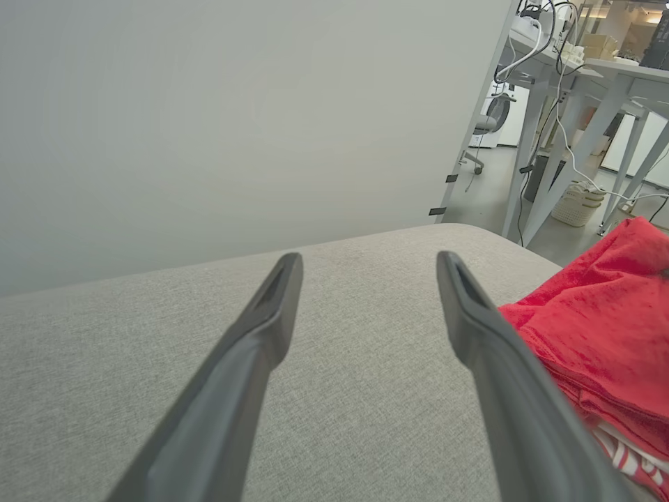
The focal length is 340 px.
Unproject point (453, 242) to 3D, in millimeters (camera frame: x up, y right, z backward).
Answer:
(15, 192, -534)

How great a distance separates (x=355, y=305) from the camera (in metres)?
0.334

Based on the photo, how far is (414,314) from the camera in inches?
13.23

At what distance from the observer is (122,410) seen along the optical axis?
0.685ft

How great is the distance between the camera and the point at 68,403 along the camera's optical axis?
207 mm

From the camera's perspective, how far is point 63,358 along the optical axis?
9.29 inches

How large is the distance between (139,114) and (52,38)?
11.3 cm

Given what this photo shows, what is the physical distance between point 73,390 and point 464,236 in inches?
21.33

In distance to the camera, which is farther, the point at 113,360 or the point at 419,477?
the point at 113,360

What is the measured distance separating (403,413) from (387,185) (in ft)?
1.900

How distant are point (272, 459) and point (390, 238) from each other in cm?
37.1

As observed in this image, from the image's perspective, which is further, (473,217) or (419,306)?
(473,217)

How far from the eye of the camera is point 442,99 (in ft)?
2.299

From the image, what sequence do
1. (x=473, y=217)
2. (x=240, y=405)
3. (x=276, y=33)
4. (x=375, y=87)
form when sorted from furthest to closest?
(x=473, y=217), (x=375, y=87), (x=276, y=33), (x=240, y=405)

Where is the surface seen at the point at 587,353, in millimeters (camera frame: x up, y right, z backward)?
(-86, 212, -269)

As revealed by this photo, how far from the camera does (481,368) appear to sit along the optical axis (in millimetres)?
73

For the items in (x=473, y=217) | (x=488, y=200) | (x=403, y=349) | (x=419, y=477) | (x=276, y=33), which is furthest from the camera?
(x=488, y=200)

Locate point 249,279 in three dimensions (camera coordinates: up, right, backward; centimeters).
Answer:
(-2.9, -8.6, -35.6)

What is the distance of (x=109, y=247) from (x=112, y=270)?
4.1 cm

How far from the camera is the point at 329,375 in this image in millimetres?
255

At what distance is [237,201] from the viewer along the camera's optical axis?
1.935ft

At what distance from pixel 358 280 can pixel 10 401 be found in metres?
0.287
